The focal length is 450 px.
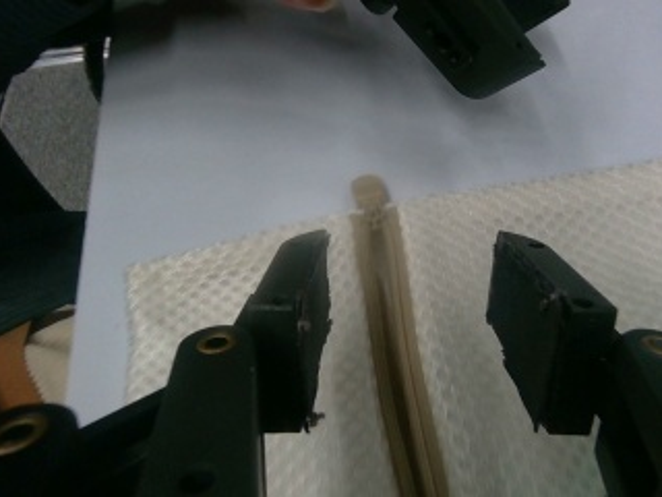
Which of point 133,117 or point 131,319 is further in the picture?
point 133,117

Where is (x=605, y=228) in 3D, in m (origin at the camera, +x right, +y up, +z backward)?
(0.087, 0.006, -0.135)

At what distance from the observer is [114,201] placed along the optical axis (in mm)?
170

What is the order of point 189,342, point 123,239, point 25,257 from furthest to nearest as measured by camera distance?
1. point 25,257
2. point 123,239
3. point 189,342

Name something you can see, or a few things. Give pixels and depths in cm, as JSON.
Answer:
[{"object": "beige zipper strip", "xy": [394, 342], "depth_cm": 12.9}]

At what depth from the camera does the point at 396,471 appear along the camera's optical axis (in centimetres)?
11.5

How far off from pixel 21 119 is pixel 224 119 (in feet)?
3.542

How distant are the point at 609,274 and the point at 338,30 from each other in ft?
0.470

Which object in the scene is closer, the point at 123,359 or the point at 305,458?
the point at 305,458

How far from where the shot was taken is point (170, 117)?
0.601 ft

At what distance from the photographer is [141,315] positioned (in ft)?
0.468

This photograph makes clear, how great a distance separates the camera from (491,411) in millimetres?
118

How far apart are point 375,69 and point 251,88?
1.99 inches

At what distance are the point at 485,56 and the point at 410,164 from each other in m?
0.043

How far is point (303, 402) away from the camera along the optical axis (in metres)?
0.077

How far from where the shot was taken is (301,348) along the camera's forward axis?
2.98 inches

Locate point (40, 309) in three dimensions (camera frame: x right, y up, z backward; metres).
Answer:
(-0.155, -0.033, -0.252)

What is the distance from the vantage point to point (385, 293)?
0.444 feet
